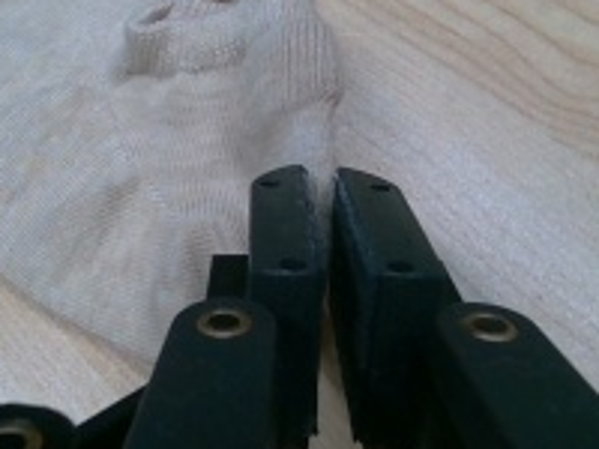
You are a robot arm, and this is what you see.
How far would I have to move to get from point 223,103 to point 283,288 in a straight line (centimeters)? -> 5.6 centimeters
Does point 480,118 fall at a range of less than 20 centimeters from the camera? -> yes
How far off is point 283,288 from whoever took this picture (centimeters)? -> 7.7 centimeters
